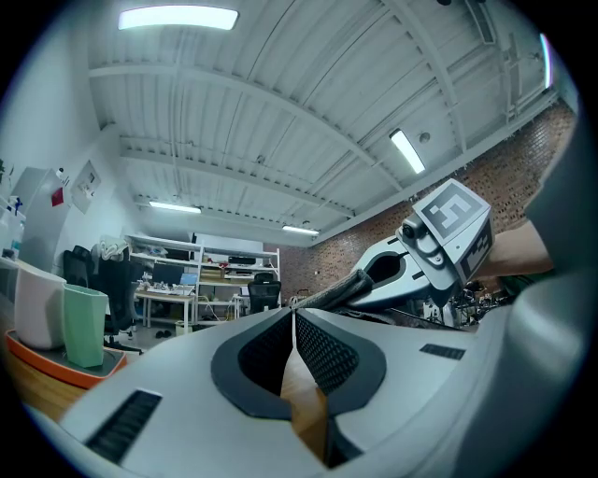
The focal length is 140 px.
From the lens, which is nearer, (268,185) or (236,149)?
(236,149)

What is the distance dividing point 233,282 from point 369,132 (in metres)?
3.90

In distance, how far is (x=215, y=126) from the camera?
1.55 meters

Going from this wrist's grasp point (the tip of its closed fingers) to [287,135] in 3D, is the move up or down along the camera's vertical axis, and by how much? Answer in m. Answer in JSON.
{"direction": "up", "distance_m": 1.596}

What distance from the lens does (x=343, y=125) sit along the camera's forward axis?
1.70 m

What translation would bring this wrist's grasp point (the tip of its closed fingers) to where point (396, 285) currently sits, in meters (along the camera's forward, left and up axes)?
(0.023, -0.102, 0.000)

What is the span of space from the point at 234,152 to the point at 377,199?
358.9 centimetres

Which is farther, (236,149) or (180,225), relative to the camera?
(180,225)

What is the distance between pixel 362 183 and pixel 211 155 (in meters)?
3.07

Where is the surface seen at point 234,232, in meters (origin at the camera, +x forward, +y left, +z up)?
(4.068, 1.881, 0.138)

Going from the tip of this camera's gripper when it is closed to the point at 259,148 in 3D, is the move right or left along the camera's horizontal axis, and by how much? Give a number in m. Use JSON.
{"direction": "left", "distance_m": 0.623}

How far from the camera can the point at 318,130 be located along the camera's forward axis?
5.894ft

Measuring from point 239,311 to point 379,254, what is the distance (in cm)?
310.5

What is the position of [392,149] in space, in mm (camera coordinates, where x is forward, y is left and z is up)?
(2021, -1728, 1588)

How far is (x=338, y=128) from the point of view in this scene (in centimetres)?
174.6

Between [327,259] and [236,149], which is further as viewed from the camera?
[327,259]

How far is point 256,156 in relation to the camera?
7.092 feet

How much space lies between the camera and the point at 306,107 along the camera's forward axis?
56.56 inches

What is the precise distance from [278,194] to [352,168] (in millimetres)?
1687

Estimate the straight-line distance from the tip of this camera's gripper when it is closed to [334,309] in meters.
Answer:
0.07

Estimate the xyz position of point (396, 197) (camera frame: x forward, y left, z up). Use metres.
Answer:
(3.028, -2.476, 1.000)

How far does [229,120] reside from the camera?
1.52 meters

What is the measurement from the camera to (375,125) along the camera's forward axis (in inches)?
64.88

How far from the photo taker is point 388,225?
3.25 metres

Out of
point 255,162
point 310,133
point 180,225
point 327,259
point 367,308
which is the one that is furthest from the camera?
point 327,259

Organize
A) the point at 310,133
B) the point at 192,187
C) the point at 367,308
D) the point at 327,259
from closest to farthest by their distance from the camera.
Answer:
the point at 367,308, the point at 310,133, the point at 192,187, the point at 327,259

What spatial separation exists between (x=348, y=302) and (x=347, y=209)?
4118 millimetres
